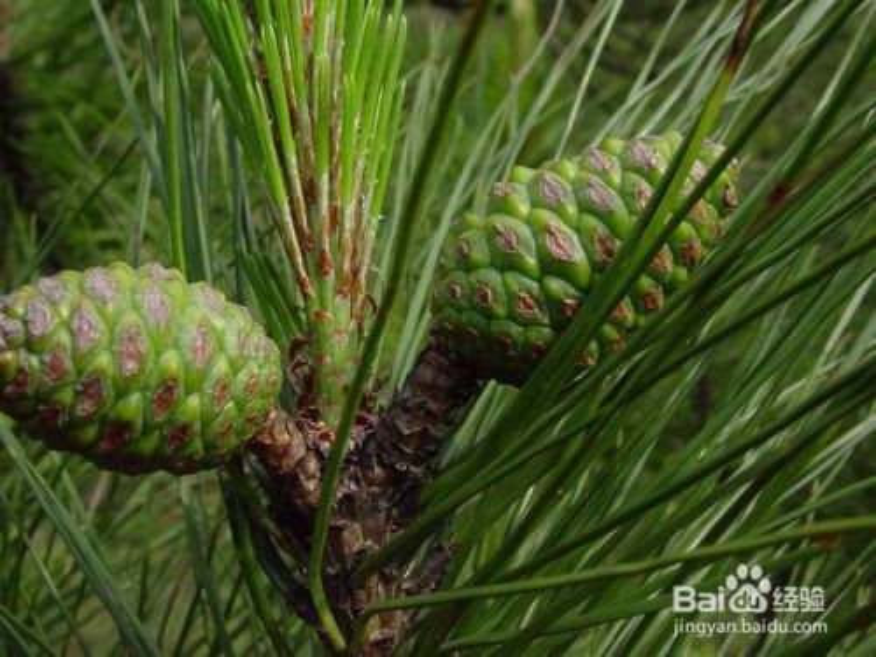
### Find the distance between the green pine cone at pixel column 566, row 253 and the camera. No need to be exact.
It's roughly 31 cm from the lens.

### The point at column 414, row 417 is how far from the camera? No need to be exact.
Somewhere near 32 cm.

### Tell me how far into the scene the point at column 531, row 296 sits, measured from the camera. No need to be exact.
It's about 31 cm away.

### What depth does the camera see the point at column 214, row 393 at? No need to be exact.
It's 30 cm away.

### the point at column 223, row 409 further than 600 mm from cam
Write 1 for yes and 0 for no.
0

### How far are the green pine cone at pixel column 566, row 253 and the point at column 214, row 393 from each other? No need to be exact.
Close to 6 cm.

